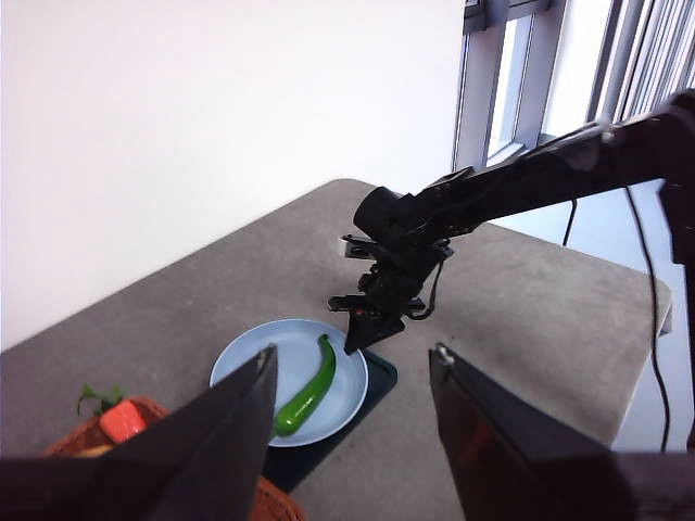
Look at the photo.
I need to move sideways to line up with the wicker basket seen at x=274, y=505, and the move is 3.2 inches left.
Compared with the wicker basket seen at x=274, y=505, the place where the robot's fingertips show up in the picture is higher.
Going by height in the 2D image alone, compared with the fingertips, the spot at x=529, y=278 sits higher.
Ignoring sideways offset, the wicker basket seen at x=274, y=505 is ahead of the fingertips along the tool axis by 10.3 inches.
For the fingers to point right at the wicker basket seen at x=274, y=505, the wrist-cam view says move down.
